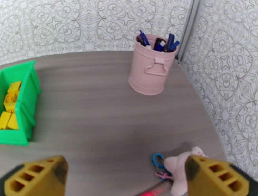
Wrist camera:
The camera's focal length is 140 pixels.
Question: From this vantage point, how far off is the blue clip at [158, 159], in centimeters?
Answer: 21.4cm

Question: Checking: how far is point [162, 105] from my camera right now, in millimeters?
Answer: 301mm

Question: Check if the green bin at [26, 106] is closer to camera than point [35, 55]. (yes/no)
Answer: yes

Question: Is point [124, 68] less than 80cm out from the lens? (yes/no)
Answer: yes

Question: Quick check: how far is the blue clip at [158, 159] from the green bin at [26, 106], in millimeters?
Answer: 256mm

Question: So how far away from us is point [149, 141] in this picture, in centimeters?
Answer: 23.8cm

